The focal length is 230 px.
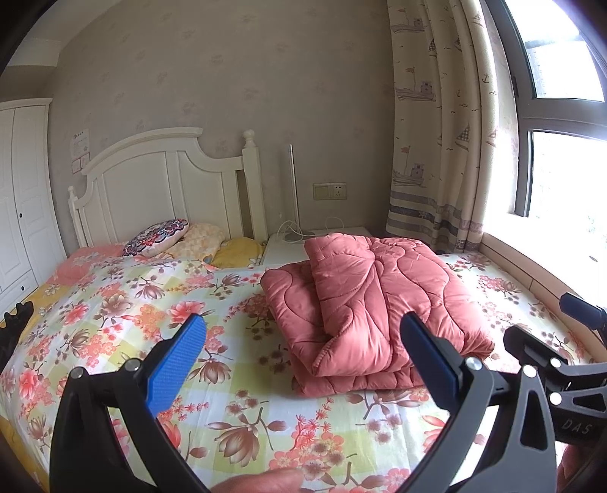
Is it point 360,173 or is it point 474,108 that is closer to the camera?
point 474,108

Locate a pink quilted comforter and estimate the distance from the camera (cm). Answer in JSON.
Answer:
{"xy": [372, 307], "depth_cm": 23.0}

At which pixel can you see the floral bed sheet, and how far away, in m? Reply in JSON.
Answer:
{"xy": [113, 322], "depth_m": 0.317}

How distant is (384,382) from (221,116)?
1.27m

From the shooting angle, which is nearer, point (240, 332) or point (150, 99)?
point (240, 332)

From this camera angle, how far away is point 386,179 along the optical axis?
117.7 centimetres

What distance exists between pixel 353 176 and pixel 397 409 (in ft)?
3.72

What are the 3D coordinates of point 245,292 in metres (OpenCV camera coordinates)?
(-0.120, 0.089, 0.477)

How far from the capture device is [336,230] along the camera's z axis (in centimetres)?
122.8

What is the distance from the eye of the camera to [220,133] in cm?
105.9

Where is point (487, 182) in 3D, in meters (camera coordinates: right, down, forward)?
(0.511, -0.187, 0.482)

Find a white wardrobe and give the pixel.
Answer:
[19,197]

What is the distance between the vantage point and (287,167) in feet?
3.76

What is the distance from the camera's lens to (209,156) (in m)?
1.10

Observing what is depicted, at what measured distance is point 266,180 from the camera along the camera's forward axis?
116.9cm

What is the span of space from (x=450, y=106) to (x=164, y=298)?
0.97m

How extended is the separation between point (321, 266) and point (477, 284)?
1.309ft

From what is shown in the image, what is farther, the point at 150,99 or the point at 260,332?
the point at 150,99

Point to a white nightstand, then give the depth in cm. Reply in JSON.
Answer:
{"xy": [286, 247], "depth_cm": 108.4}

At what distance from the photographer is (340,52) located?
889 millimetres

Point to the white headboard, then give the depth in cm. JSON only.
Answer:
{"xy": [163, 182], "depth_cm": 110.3}

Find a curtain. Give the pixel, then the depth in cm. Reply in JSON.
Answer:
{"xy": [436, 132], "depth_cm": 70.7}

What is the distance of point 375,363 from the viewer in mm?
193
